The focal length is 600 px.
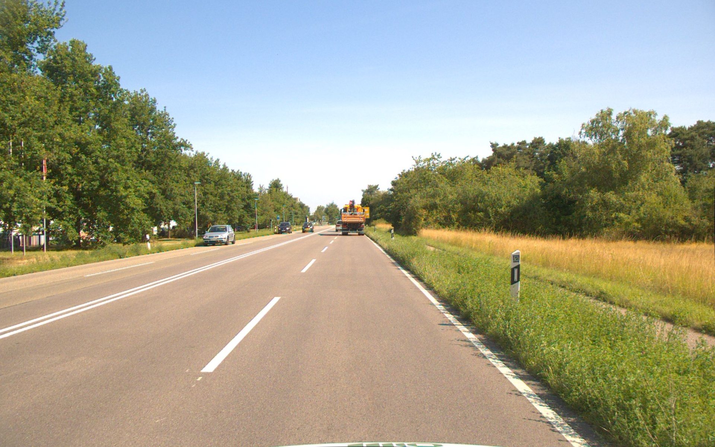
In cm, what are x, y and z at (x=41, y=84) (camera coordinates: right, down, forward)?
(-1852, -742, 3461)

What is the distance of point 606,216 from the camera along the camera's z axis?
1864 inches

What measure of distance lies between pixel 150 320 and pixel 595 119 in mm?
50378

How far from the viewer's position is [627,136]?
158 feet

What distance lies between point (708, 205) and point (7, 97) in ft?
154

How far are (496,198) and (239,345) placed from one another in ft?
159

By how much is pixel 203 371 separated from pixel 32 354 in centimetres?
237

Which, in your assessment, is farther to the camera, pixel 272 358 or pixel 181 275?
pixel 181 275

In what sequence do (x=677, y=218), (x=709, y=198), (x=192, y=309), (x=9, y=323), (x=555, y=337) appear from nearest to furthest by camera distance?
(x=555, y=337)
(x=9, y=323)
(x=192, y=309)
(x=677, y=218)
(x=709, y=198)

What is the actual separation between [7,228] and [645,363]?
34223mm

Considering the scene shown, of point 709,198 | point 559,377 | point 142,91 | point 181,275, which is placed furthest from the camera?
point 142,91

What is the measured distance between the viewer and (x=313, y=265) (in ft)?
68.5

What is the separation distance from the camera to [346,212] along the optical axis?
69.3 metres

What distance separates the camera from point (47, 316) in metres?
9.71

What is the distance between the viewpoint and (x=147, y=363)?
21.1 ft

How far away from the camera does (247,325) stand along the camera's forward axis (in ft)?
29.3

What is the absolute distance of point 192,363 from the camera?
654cm

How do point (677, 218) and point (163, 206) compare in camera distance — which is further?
point (163, 206)

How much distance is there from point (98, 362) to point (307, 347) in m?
2.33

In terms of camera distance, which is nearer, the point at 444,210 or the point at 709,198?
the point at 709,198

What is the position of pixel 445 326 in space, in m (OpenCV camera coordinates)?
(1.22, 1.51, 8.94)

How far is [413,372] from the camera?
20.4 feet

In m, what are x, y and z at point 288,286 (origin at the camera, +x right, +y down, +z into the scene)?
(-1.78, 1.49, 14.22)
